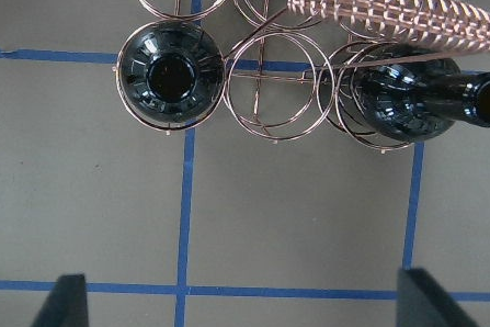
Pointing the fingers straight at the bottle at (409, 102) calls for a shift of 12.7 centimetres to the right and 3.6 centimetres up.
The bottle at (409, 102) lies ahead of the gripper tips, along the gripper axis, by 18.2 centimetres.
